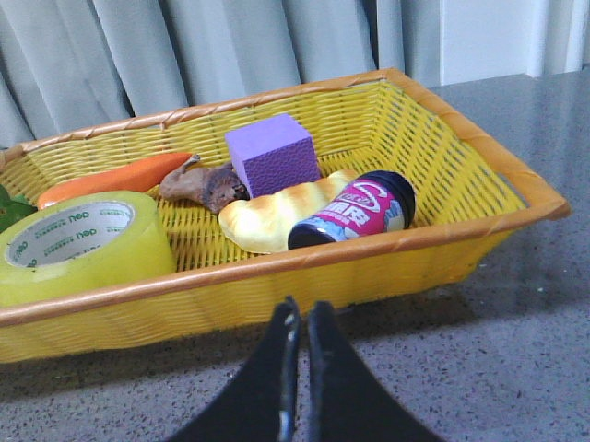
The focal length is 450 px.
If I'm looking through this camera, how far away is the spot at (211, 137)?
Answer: approximately 45.5 cm
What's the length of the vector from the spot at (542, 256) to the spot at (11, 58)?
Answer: approximately 68.6 cm
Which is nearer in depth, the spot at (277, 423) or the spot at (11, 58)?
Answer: the spot at (277, 423)
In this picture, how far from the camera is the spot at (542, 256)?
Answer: approximately 29.4 cm
